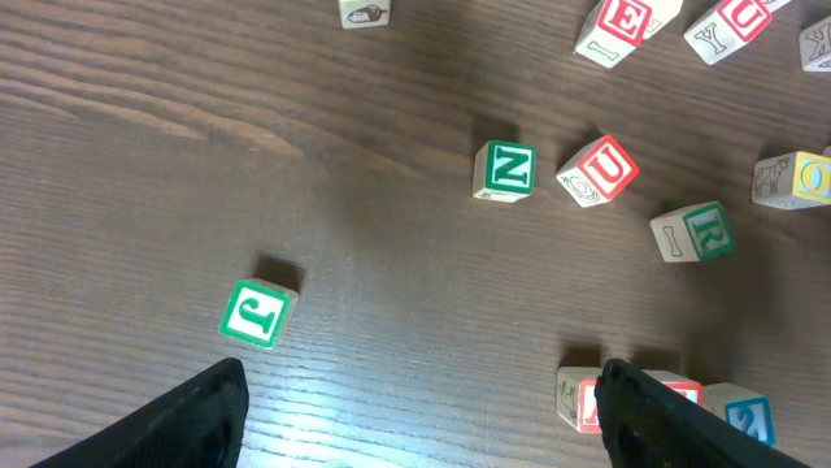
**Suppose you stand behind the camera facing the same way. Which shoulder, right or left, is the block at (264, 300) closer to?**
left

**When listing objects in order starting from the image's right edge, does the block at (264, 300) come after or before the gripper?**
after

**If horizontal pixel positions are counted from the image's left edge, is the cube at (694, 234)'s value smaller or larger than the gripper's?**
larger

